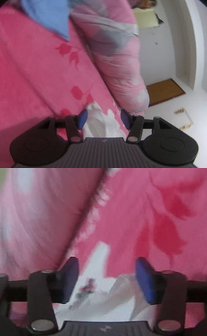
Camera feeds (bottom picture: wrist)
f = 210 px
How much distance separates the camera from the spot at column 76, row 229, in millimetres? 520
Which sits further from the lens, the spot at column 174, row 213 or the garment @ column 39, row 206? garment @ column 39, row 206
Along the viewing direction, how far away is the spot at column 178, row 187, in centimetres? 23.8
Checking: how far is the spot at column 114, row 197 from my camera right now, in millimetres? 397
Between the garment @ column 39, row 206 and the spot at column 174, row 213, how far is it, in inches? 12.7
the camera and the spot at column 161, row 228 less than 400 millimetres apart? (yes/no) Yes
